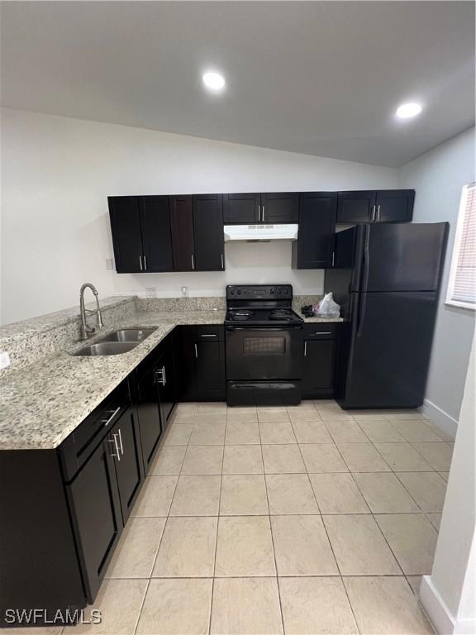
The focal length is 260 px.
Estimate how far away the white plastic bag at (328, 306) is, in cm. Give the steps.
Endpoints: (314, 308), (340, 308)
Actual span ≈ 27.4 cm
Span in the image = 340 - 314 = 26 px
Distance = focal length · actual span / span in the image = 260 · 27.4 / 26 = 274.0 cm
